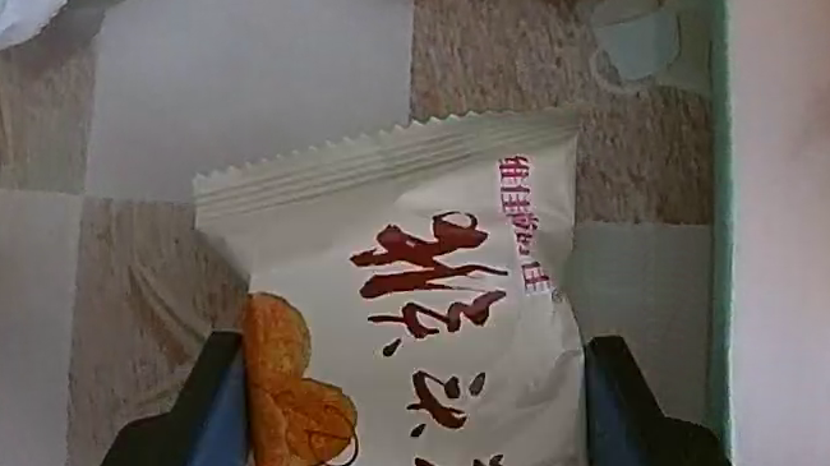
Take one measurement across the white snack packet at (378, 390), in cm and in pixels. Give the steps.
Physical size: about 4.9 cm
Edge pixels: (249, 407), (582, 364)
Size in the image = sqrt((582 - 249)^2 + (407 - 364)^2) = 336 px
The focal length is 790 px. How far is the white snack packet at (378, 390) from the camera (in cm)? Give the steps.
Depth = focal length * physical size / size in the image = 790 * 4.9 / 336 = 11.5 cm
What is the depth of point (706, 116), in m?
0.133
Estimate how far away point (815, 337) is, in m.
0.121
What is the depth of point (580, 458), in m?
0.107
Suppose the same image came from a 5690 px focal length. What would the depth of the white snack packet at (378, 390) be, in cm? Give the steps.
Depth = focal length * physical size / size in the image = 5690 * 4.9 / 336 = 83.0 cm
